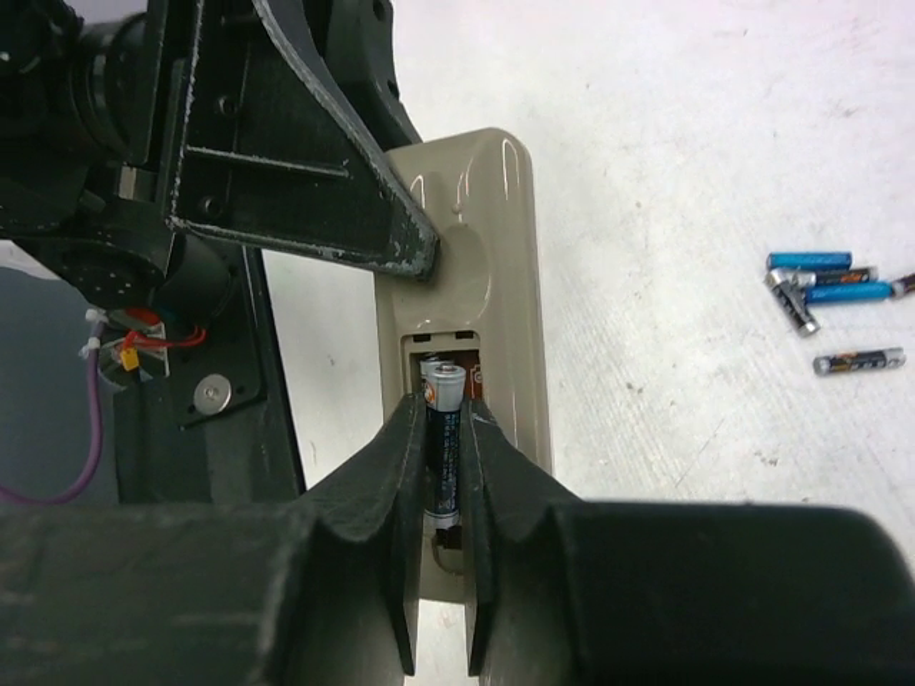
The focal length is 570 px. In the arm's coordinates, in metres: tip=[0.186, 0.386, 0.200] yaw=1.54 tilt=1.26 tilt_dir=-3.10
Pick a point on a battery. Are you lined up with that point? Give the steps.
Battery: pixel (446, 379)
Going straight down, the gripper lands at: (443, 411)
Offset right in the picture ≈ 0.004 m
Offset up in the picture ≈ 0.005 m
Picture right, in the arm's axes = (cos(yaw), sin(yaw)) = (cos(1.54), sin(1.54)) = (0.031, 1.000)
Picture up, in the arm's axes = (-sin(yaw), cos(yaw)) = (-1.000, 0.031)
Move = offset right * picture right + offset up * picture up = 0.004 * (0.031, 1.000) + 0.005 * (-1.000, 0.031) = (-0.005, 0.004) m
Goal = tip + move = (0.186, 0.386) + (-0.005, 0.004) = (0.181, 0.390) m
Distance to move = sqrt((-0.005)^2 + 0.004^2) = 0.006 m
Lined up (within 0.02 m)? 0.006 < 0.02, so yes
